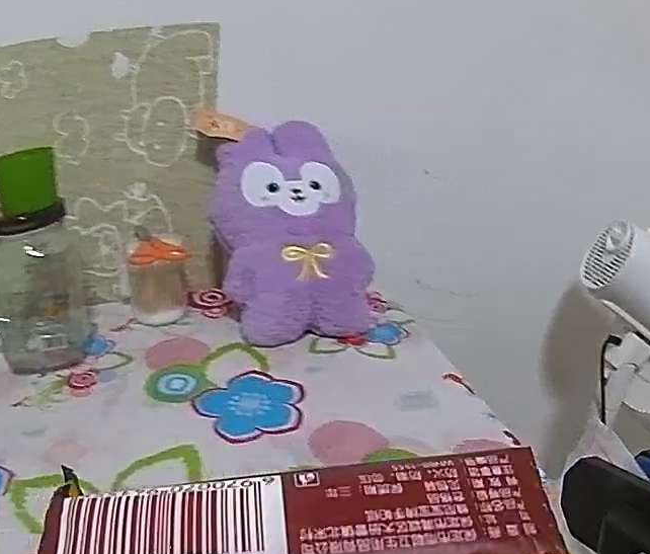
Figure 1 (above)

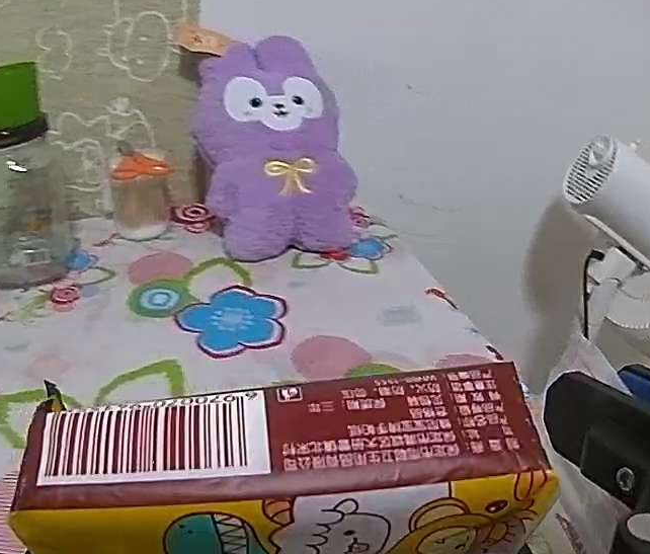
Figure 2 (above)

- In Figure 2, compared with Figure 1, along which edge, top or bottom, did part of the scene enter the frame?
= bottom
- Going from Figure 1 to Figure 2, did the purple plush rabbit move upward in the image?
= yes
